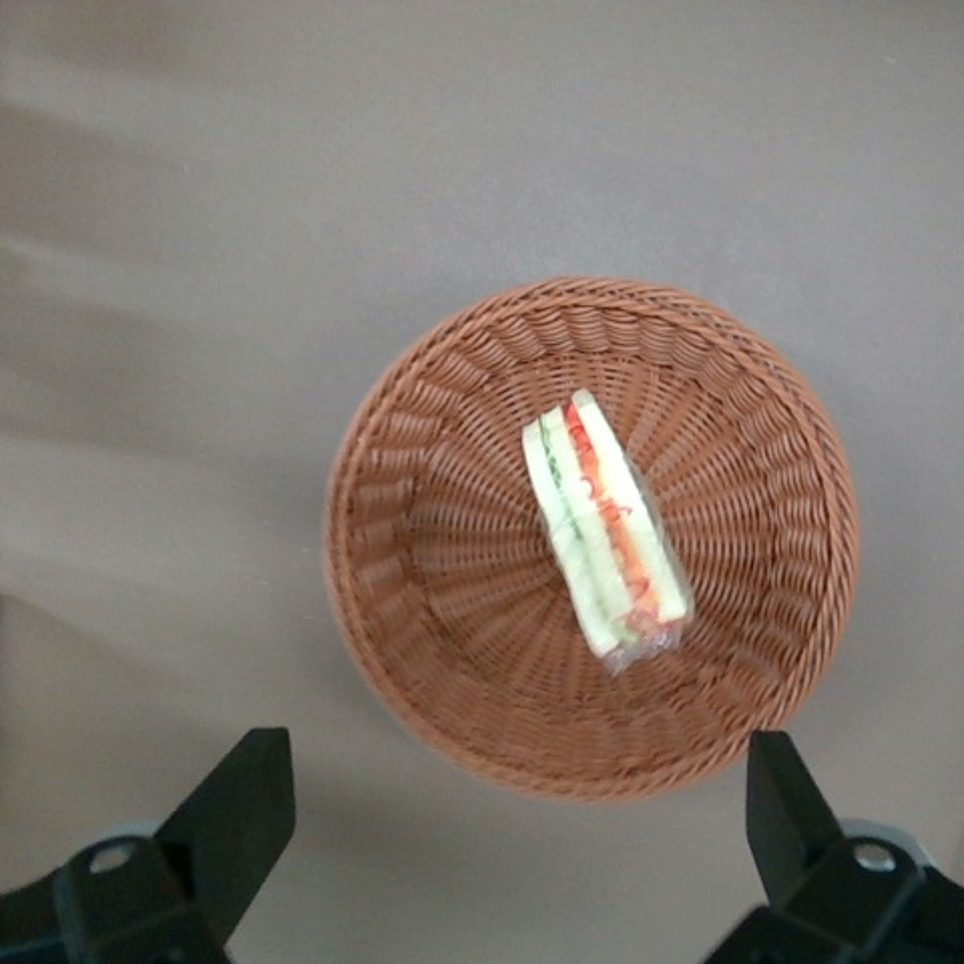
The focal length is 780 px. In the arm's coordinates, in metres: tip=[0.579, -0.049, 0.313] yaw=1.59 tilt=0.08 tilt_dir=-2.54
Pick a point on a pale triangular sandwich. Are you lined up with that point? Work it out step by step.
Pale triangular sandwich: at (601, 527)
Spot straight below the gripper: (576, 555)
Error right in the image ≈ 0.012 m
Error up in the image ≈ 0.013 m
Image right, in the arm's axes = (cos(yaw), sin(yaw)) = (cos(1.59), sin(1.59)) = (-0.019, 1.000)
Image up, in the arm's axes = (-sin(yaw), cos(yaw)) = (-1.000, -0.019)
Move = error right × image right + error up × image up = 0.012 × (-0.019, 1.000) + 0.013 × (-1.000, -0.019) = (-0.013, 0.012) m
New position = tip + move = (0.579, -0.049) + (-0.013, 0.012) = (0.566, -0.037) m
Length of the move = √((-0.013)² + 0.012²) = 0.018 m
Lined up (within 0.02 m)? 0.018 < 0.02, so yes
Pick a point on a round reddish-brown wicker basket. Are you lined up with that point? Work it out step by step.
Round reddish-brown wicker basket: at (420, 625)
Spot straight below the gripper: (576, 555)
Error right in the image ≈ -0.099 m
Error up in the image ≈ -0.057 m
Image right, in the arm's axes = (cos(yaw), sin(yaw)) = (cos(1.59), sin(1.59)) = (-0.019, 1.000)
Image up, in the arm's axes = (-sin(yaw), cos(yaw)) = (-1.000, -0.019)
Move = error right × image right + error up × image up = -0.099 × (-0.019, 1.000) + (-0.057) × (-1.000, -0.019) = (0.059, -0.098) m
New position = tip + move = (0.579, -0.049) + (0.059, -0.098) = (0.638, -0.147) m
Length of the move = √(0.059² + (-0.098)²) = 0.114 m
Lined up (within 0.02 m)? 0.114 ≥ 0.02, so no
